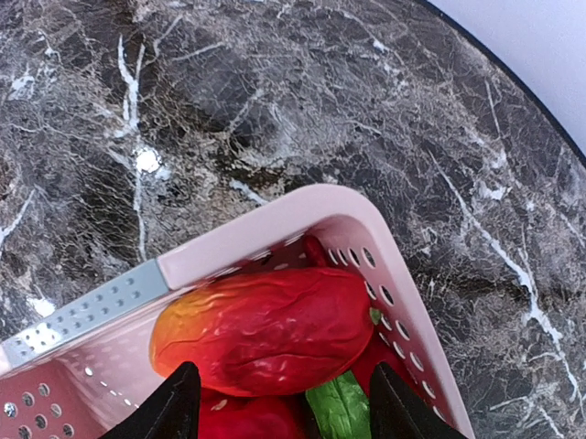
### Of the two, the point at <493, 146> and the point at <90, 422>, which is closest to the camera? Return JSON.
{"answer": "point at <90, 422>"}

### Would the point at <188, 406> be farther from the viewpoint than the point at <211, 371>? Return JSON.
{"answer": false}

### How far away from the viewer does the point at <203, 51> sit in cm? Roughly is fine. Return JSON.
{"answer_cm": 18}

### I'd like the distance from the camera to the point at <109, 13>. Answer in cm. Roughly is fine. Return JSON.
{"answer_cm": 18}

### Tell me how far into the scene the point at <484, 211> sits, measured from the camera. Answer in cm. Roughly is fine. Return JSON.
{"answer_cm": 18}

